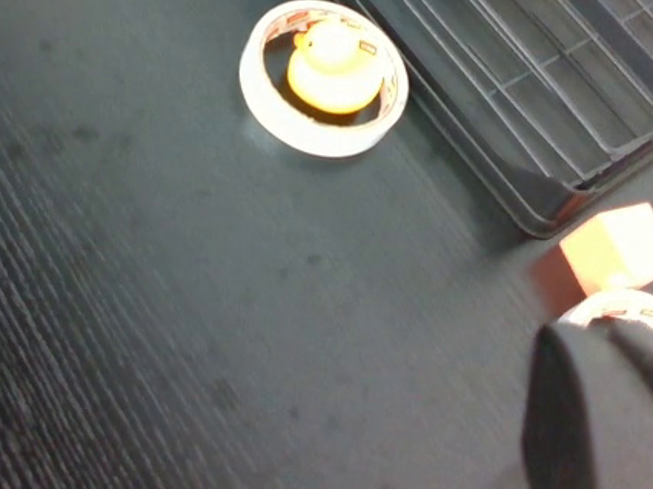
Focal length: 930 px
Someone sees this photo reflected in a mirror. Which half, right or left, should they look at to find the part of the rack located at (549, 3)?
A. right
B. left
=> B
The rack located at (549, 3) would end up on which side, right or left, if the picture were turned through 360°?
A. right
B. left
=> A
